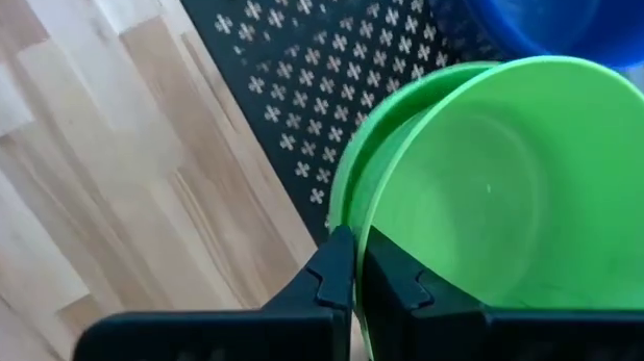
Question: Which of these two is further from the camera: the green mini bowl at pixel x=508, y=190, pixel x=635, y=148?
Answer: green mini bowl at pixel x=508, y=190

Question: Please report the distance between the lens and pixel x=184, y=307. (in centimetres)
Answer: 30.0

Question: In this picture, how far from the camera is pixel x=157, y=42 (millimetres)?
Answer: 278

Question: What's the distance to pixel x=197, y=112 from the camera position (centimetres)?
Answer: 28.9

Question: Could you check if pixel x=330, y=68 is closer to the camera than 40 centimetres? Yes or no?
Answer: yes

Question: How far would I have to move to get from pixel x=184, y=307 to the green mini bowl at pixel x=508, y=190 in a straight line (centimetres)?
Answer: 27.8

